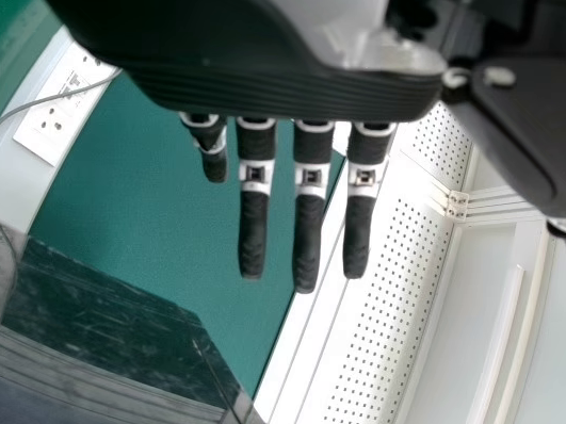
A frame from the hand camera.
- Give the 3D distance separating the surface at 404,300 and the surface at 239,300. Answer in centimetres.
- The real-world distance between the surface at 404,300 and the surface at 239,300 is approximately 28.2 centimetres.
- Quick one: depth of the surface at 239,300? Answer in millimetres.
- The surface at 239,300 has a depth from the camera of 625 millimetres.
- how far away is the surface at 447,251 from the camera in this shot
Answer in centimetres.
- The depth of the surface at 447,251 is 73.3 centimetres.
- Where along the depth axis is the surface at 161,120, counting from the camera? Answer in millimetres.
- The depth of the surface at 161,120 is 576 millimetres.
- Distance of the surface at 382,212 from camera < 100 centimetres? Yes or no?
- Yes.
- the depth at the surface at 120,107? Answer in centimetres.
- The camera is separated from the surface at 120,107 by 54.5 centimetres.
